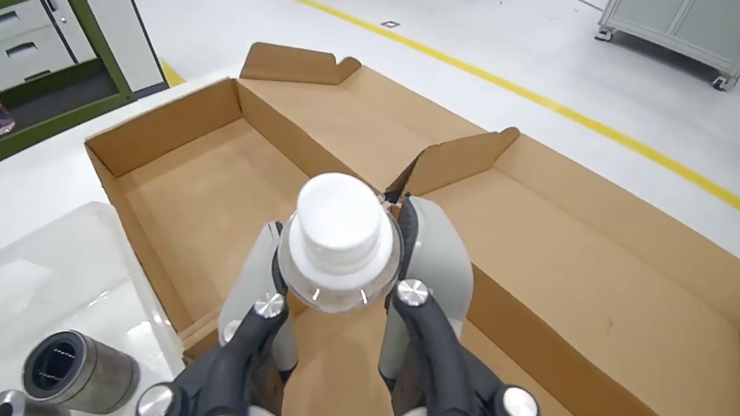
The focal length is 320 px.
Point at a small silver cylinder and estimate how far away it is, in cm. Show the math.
Location: (73, 371)
Edges: (67, 407), (94, 340)
Size in pixels = sqrt((94 - 67)^2 + (407 - 340)^2) = 72 px
Real size ≈ 5.2 cm
Depth = focal length * real size / size in pixels = 320 * 5.2 / 72 = 23.1 cm
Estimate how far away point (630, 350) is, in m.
0.227
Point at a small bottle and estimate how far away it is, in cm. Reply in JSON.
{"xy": [340, 252], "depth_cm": 8.6}
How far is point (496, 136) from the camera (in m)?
0.380
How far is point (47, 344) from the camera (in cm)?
23.1
